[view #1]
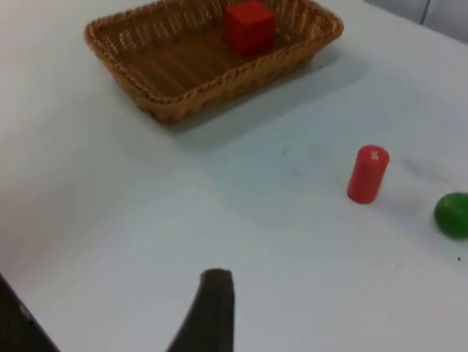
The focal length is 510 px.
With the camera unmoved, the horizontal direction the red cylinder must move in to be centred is left.
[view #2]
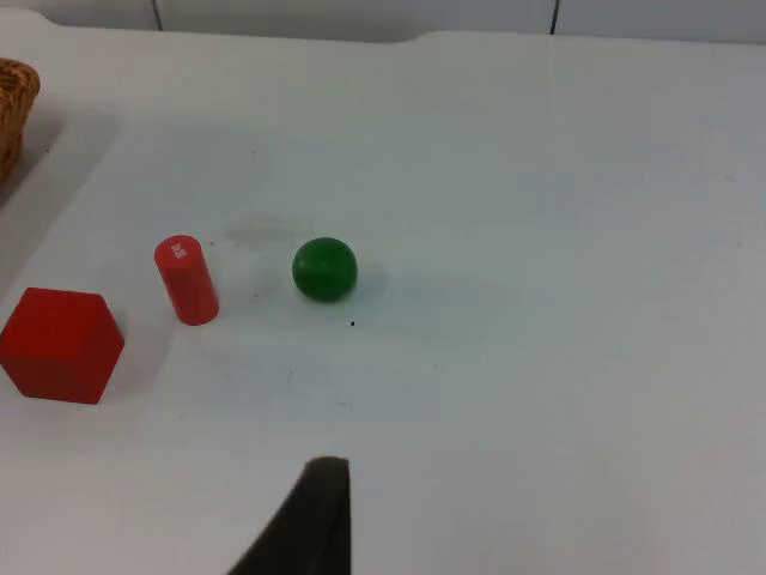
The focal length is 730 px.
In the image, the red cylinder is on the left.
